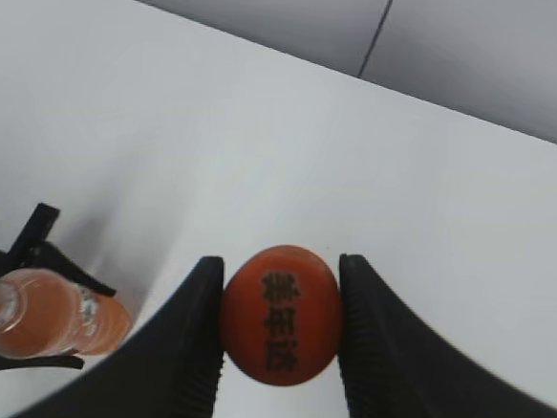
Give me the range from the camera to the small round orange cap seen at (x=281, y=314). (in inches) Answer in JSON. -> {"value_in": 3.9}
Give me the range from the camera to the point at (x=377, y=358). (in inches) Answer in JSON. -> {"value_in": 3.1}
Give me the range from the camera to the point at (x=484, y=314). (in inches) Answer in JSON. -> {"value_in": 20.4}
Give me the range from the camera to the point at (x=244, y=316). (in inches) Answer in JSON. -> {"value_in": 3.9}
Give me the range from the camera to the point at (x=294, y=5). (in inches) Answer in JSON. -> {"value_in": 26.3}
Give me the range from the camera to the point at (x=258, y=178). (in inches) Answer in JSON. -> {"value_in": 21.9}
